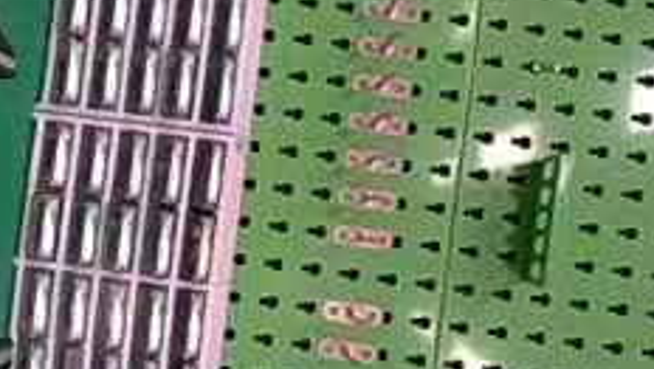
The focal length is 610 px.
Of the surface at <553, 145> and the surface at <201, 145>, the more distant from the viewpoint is the surface at <553, 145>.
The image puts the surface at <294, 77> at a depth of 82.6 cm.
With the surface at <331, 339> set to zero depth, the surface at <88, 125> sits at -15.0 cm.
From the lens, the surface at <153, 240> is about 63.5 cm away.
